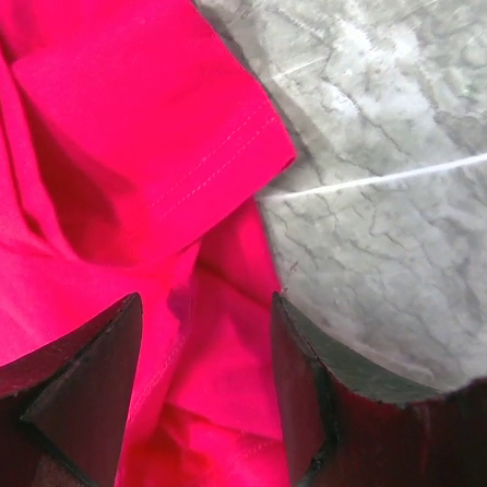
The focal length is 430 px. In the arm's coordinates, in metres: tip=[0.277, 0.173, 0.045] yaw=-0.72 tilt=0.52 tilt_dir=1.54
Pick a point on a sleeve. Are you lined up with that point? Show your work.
Sleeve: at (189, 155)
Where the gripper would land: (230, 267)
Offset right in the picture ≈ -0.013 m
Offset up in the picture ≈ 0.046 m
Picture right, in the arm's axes = (cos(yaw), sin(yaw)) = (cos(-0.72), sin(-0.72)) = (0.752, -0.659)
Picture up, in the arm's axes = (-sin(yaw), cos(yaw)) = (0.659, 0.752)
Move = offset right × picture right + offset up × picture up = -0.013 × (0.752, -0.659) + 0.046 × (0.659, 0.752) = (0.021, 0.043) m
Goal = tip + move = (0.277, 0.173) + (0.021, 0.043) = (0.298, 0.216) m
Length of the move = √(0.021² + 0.043²) = 0.048 m
Lined up (within 0.02 m)? 0.048 ≥ 0.02, so no
